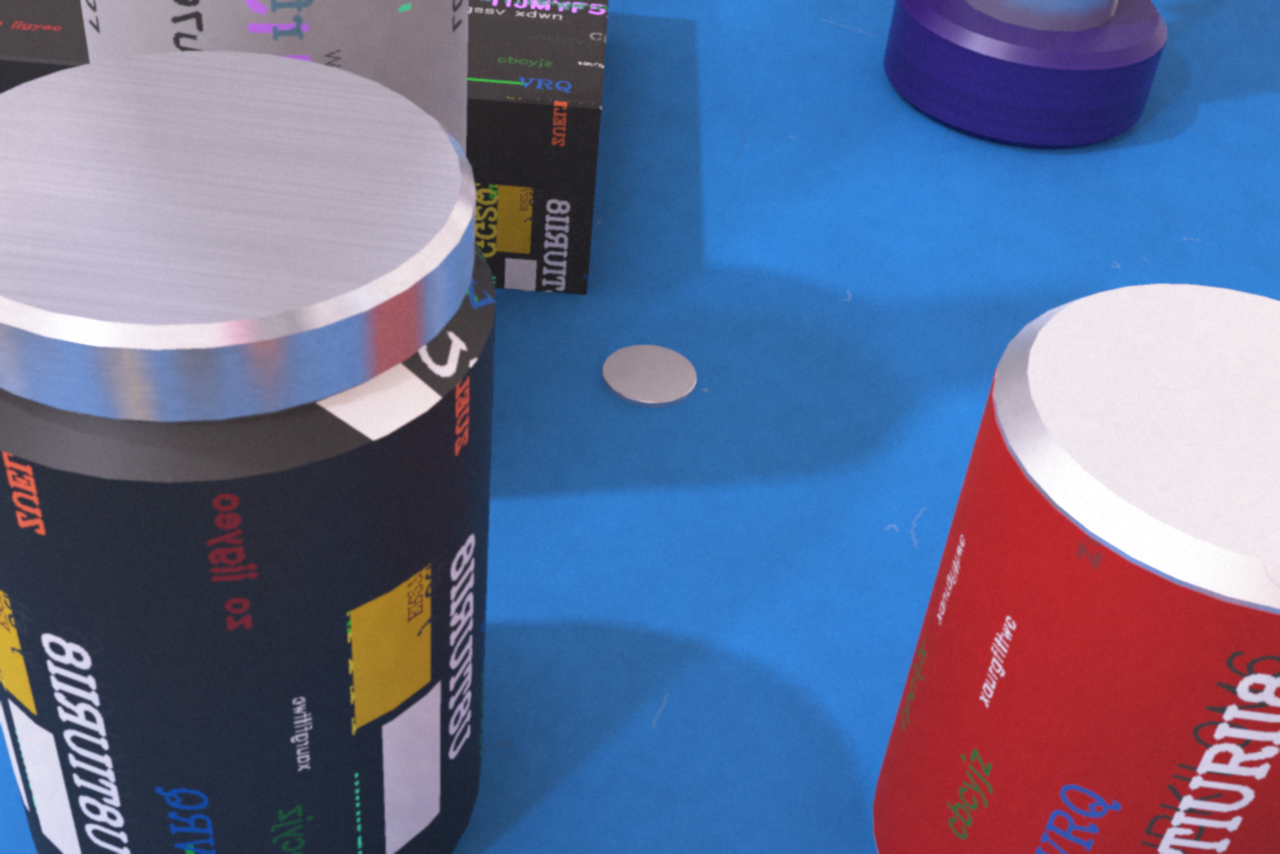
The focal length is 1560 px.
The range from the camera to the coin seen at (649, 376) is 0.400 m.
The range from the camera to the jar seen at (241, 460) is 0.194 m.
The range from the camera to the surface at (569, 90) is 0.398 m.
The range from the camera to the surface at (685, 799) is 0.301 m.
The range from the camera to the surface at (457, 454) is 0.220 m.
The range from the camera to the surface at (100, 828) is 0.241 m.
